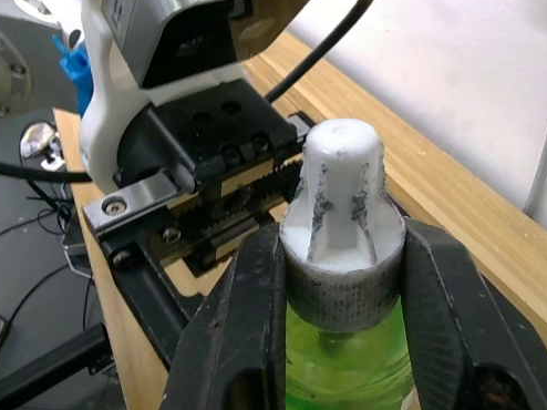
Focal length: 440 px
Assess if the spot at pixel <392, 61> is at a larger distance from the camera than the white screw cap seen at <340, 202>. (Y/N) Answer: Y.
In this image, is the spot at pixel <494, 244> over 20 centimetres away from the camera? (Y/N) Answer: Y.
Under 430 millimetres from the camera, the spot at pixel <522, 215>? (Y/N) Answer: Y.
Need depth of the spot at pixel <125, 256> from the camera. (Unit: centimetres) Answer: 12.1 centimetres.
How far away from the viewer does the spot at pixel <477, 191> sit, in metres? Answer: 0.309 metres.
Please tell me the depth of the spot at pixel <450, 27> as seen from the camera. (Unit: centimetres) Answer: 31.1 centimetres.
